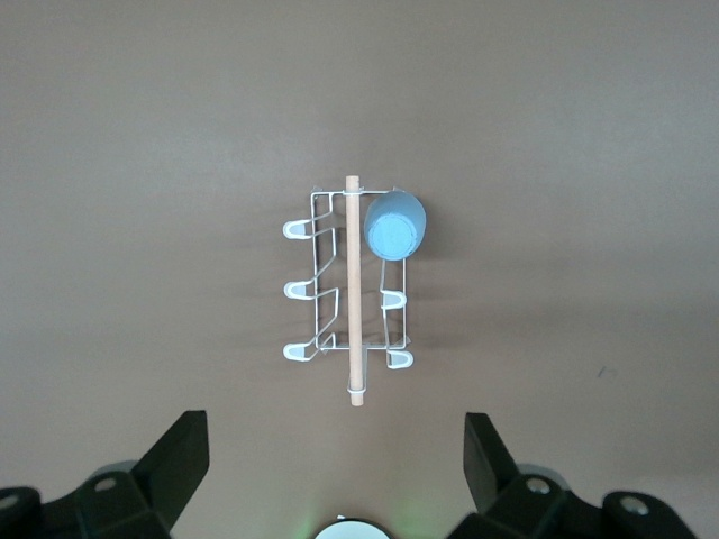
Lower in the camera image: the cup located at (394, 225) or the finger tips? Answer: The finger tips.
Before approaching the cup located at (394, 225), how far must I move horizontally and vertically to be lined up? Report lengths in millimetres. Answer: 44 mm right and 88 mm up.
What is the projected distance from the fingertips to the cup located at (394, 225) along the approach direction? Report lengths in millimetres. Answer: Around 309 mm.
